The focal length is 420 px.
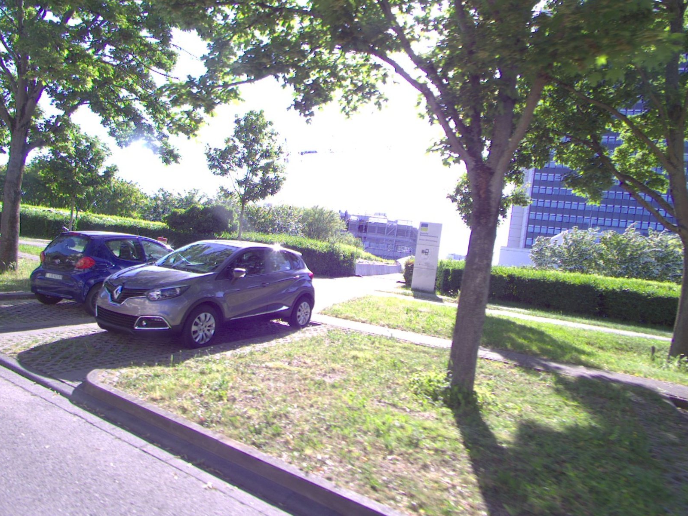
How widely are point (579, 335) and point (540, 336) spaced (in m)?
2.56

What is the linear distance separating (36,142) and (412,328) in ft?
35.2

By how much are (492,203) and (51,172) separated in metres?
22.8

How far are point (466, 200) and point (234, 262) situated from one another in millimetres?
10728

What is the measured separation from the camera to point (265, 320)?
24.2 feet

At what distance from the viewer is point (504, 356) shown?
737cm

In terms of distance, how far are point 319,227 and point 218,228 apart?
28580 millimetres

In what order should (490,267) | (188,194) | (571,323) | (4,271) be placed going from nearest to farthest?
(490,267), (4,271), (571,323), (188,194)

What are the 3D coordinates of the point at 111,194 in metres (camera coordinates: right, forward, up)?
(-26.84, 48.03, 7.04)

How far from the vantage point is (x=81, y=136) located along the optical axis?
77.6 ft

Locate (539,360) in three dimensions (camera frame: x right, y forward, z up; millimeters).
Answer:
(3347, 7386, -1702)

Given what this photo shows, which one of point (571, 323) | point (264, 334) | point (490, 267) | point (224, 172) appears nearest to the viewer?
point (490, 267)

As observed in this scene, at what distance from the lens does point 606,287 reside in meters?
18.7

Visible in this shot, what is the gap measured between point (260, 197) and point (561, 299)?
14.0 meters

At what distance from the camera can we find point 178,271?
620 cm

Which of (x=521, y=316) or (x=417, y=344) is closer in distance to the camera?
(x=417, y=344)

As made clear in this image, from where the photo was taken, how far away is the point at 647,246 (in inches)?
1273

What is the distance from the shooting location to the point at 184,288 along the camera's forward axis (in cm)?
574

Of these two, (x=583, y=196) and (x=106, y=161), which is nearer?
(x=583, y=196)

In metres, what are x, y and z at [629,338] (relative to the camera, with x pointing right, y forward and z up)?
(8.00, 12.20, -2.18)

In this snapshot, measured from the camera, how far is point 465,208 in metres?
15.5

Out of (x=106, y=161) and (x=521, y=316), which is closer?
(x=521, y=316)

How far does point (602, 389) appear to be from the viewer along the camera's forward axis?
593cm
